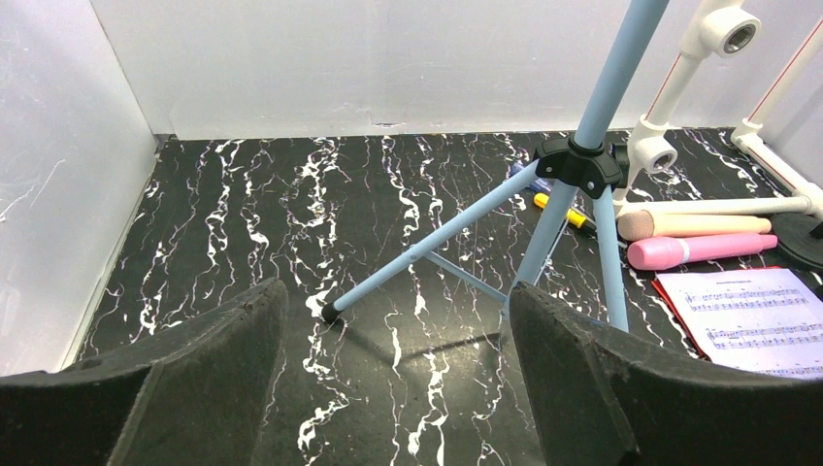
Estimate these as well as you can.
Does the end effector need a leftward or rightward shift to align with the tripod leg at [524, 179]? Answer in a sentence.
Compared with the jaws, the tripod leg at [524, 179] is off to the right.
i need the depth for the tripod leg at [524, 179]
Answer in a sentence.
The photo places the tripod leg at [524, 179] at a depth of 32.7 cm.
